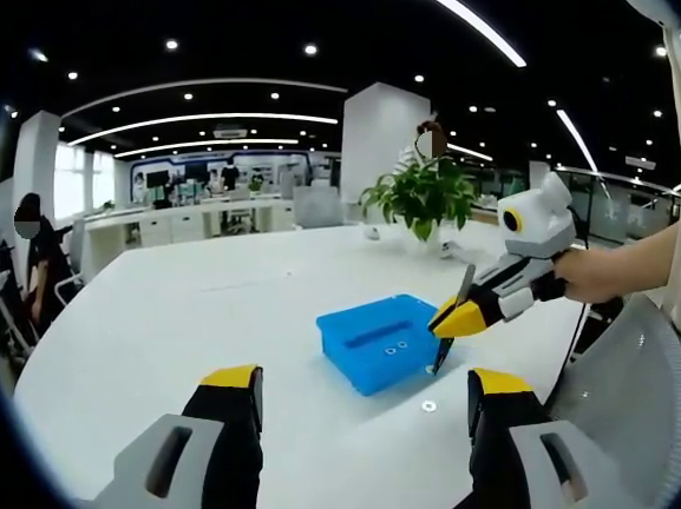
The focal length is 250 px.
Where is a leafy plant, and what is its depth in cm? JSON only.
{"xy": [426, 196], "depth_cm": 72.0}
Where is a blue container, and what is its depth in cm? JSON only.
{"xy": [379, 343], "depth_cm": 35.3}
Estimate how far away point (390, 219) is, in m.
0.879
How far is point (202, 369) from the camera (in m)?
0.252
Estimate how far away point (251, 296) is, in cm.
48.2
